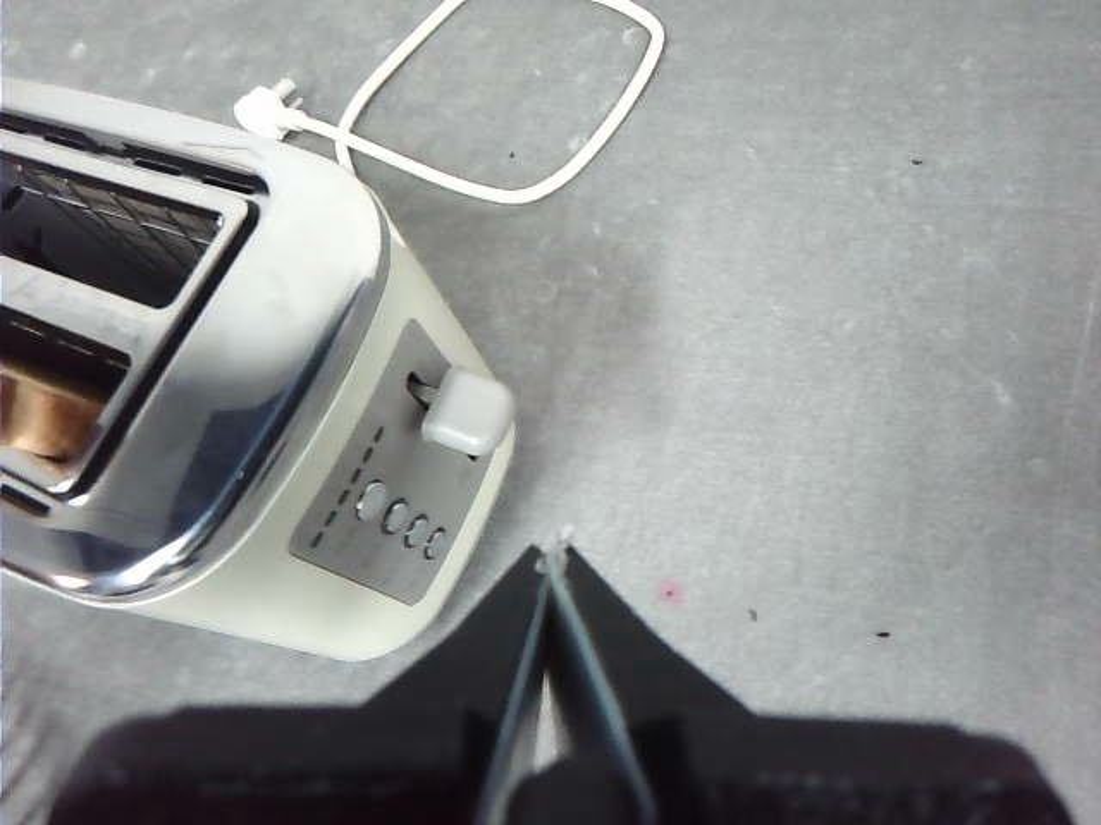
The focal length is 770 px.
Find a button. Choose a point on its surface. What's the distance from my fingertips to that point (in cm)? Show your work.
Where the fingertips would meet: pixel (563, 559), depth ≈ 13.4 cm
Button: pixel (467, 413), depth ≈ 26.1 cm
Forward = object depth - fingertip depth = 26.1 - 13.4 = 12.7 cm
Right of the fingertips ≈ -3.3 cm
Down from the fingertips ≈ -2.5 cm
Total distance = √(forward² + right² + down²) = √(12.7² + (-3.3)² + (-2.5)²) = 13.4 cm
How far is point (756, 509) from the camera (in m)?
0.362
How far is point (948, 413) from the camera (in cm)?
36.1
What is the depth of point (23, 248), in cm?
33.3
